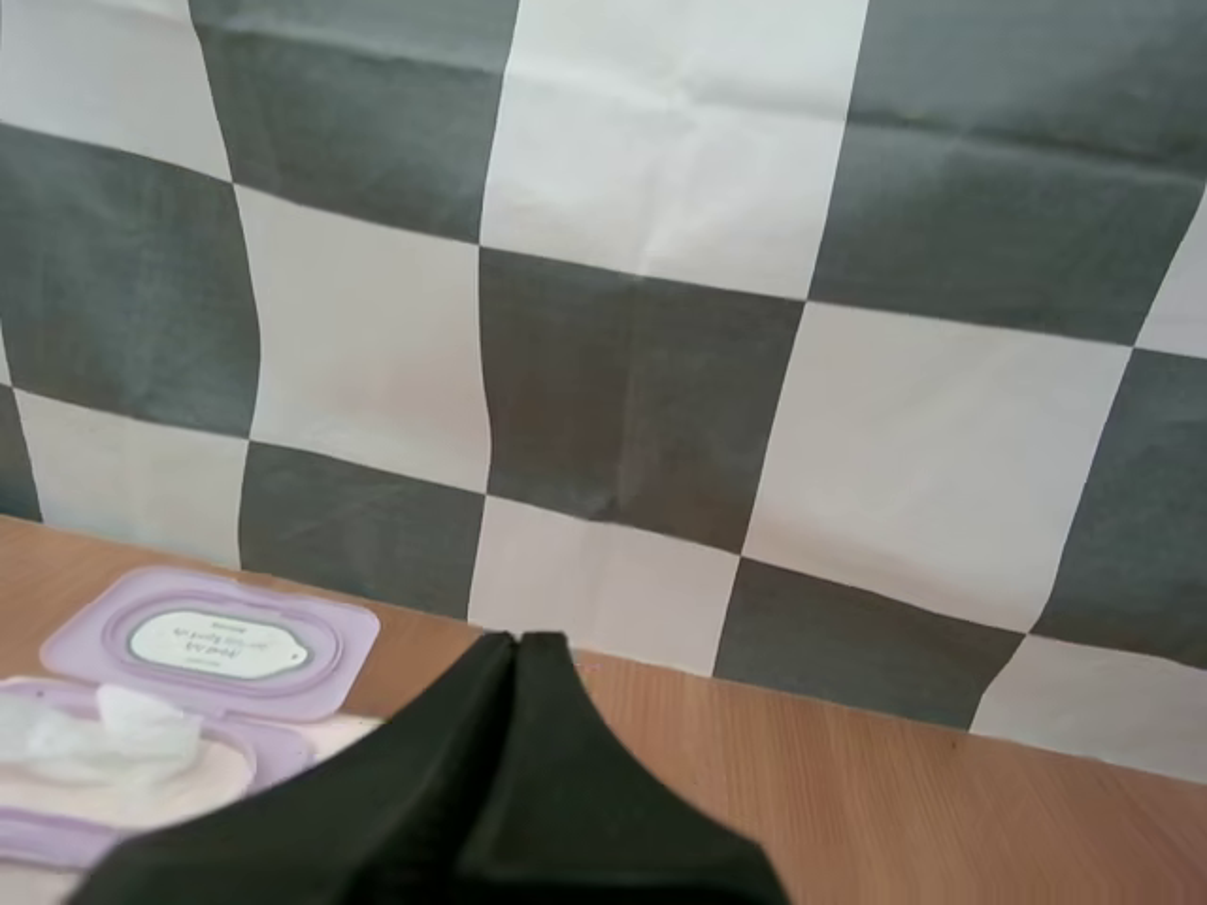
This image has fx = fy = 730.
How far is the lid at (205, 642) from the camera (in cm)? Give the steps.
Physical size ≈ 10.9 cm
Endpoints: (76, 615), (354, 675)
Size in the image = √((354 - 76)² + (675 - 615)²) = 284 px
Depth = focal length × physical size / size in the image = 730 × 10.9 / 284 = 28.0 cm
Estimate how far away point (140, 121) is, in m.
0.384
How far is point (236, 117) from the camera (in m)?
0.368
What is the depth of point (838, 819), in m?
0.350
